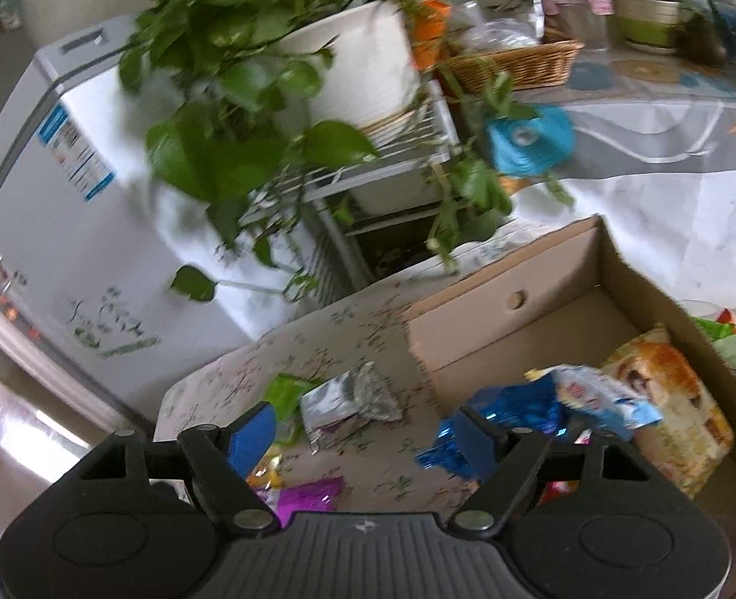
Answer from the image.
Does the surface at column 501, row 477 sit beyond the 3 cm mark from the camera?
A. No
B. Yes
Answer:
B. Yes
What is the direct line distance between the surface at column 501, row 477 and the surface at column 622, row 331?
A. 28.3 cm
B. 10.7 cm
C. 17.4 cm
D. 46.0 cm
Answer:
A. 28.3 cm
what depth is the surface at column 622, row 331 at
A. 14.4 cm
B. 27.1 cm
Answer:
B. 27.1 cm
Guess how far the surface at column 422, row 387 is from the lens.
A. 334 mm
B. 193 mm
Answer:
A. 334 mm
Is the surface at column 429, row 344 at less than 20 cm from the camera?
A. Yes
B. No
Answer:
B. No
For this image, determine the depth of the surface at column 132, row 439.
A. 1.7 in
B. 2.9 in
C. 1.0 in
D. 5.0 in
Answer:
B. 2.9 in
